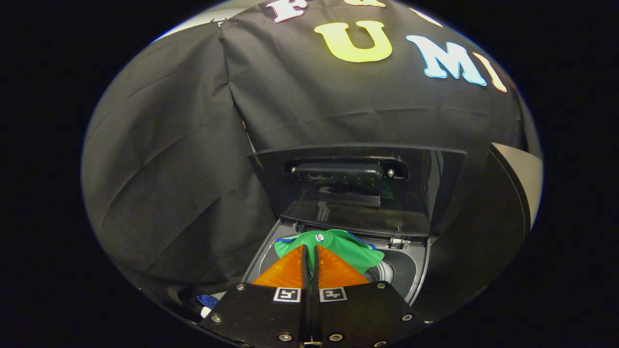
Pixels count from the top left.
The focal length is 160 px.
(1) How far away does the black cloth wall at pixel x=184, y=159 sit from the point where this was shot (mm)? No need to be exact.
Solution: 474mm from the camera.
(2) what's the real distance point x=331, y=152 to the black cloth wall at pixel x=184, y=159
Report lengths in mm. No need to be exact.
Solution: Looks like 603mm.
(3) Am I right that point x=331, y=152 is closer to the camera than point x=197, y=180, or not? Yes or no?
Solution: Yes
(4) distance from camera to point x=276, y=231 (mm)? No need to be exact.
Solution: Roughly 368mm from the viewpoint.
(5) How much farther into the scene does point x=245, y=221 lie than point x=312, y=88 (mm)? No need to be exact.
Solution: By about 157mm.
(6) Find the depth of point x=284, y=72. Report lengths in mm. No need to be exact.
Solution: Point x=284, y=72 sits about 530mm away.
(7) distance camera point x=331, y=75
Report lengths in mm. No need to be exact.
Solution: I'd estimate 525mm.
